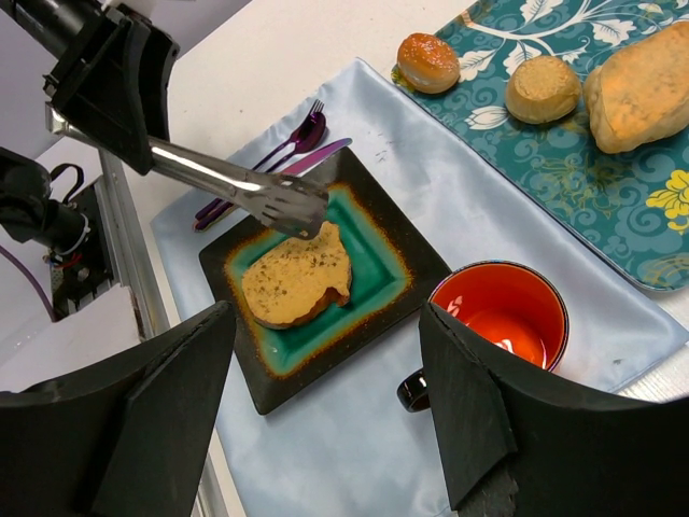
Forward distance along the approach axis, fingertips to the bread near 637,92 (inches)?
9.0
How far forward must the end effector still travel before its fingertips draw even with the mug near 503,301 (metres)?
0.096
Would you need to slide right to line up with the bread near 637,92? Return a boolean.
true
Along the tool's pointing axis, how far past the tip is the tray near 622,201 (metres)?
0.178
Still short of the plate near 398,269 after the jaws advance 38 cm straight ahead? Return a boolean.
false
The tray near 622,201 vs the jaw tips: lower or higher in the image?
higher
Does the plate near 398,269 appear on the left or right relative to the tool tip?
right
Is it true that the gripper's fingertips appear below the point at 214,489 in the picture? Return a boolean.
false
